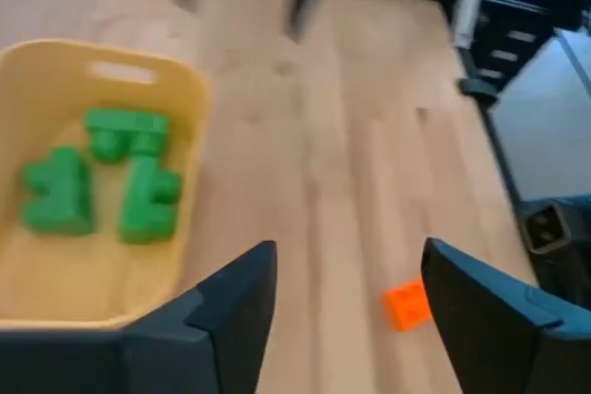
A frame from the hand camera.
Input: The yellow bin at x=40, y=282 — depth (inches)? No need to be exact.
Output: 10 in.
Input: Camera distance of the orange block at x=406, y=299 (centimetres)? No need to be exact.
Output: 31 cm.
